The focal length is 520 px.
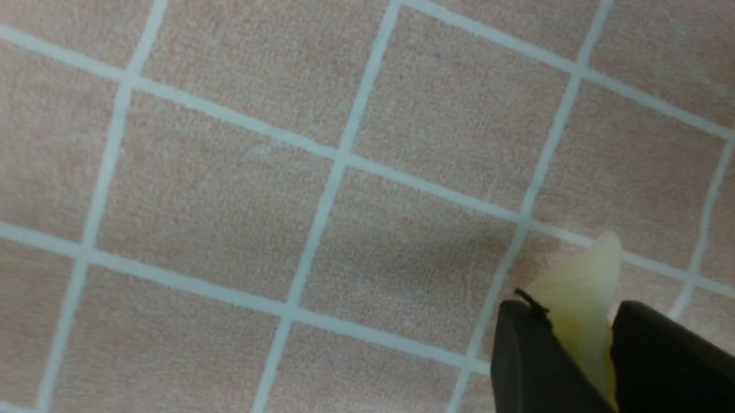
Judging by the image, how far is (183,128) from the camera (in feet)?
0.396

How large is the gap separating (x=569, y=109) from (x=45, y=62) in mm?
124

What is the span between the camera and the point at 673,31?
0.135 m

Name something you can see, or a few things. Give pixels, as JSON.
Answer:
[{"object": "green dumpling", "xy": [577, 287]}]

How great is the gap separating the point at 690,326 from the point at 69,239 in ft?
0.533

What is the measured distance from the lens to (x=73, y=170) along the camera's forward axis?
119 millimetres

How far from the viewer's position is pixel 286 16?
0.396 ft

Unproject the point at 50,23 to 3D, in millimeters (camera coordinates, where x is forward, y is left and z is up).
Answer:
(114, 70, 42)

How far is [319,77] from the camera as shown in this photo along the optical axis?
0.124 metres

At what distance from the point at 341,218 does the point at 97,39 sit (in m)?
0.068

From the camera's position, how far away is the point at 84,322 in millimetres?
123

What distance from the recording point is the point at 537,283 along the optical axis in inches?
5.34

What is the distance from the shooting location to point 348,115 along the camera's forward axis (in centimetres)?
12.6

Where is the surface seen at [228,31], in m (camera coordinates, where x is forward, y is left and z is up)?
(0.119, 0.033, 0.042)
